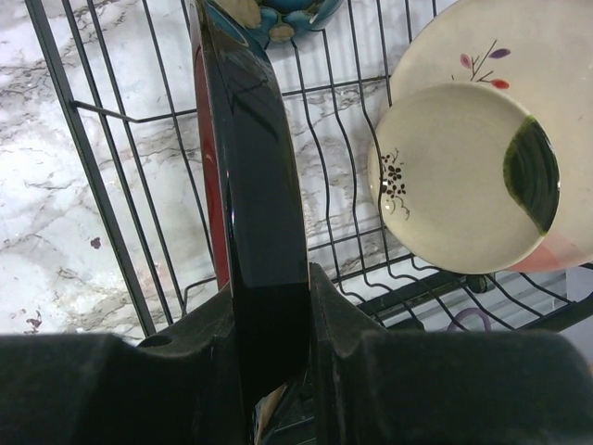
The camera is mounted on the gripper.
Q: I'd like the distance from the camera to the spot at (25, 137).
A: 0.262 m.
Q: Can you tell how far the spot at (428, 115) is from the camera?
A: 0.280 m.
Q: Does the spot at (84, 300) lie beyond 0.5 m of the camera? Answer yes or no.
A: No.
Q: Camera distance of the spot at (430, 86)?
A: 0.263 m.
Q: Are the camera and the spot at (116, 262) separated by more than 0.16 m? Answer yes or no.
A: Yes.
